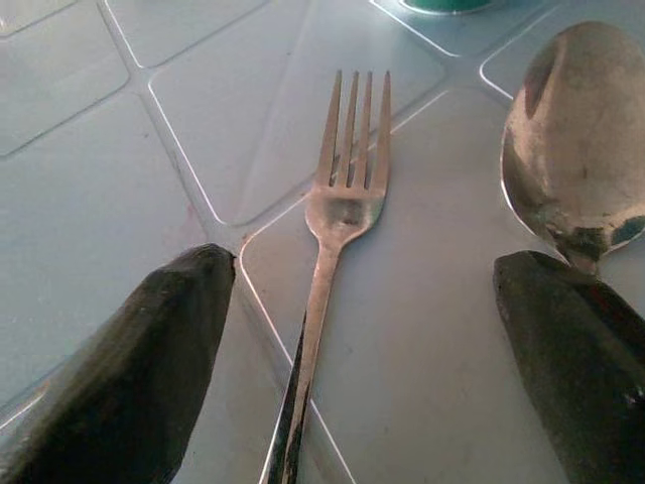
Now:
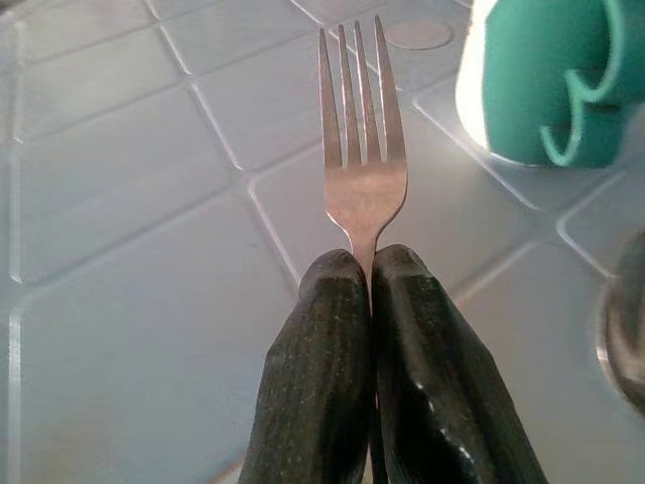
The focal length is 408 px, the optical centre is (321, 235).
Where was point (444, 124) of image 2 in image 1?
out of view
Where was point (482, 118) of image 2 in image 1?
out of view
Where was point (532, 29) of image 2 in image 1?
out of view
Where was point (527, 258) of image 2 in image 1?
[438, 106]
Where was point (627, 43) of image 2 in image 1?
out of view
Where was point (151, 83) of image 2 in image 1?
out of view
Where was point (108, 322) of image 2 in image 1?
out of view
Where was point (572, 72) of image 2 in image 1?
out of view
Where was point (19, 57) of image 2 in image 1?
out of view
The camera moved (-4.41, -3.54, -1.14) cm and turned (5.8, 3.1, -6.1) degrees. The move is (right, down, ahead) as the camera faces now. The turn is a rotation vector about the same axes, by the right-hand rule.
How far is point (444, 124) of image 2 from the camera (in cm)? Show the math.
Same point in image 1: out of view, so can't triangulate
Depth by eye ≈ 21.3 cm
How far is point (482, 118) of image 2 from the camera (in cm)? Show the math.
Same point in image 1: out of view, so can't triangulate
Depth by eye ≈ 18.2 cm
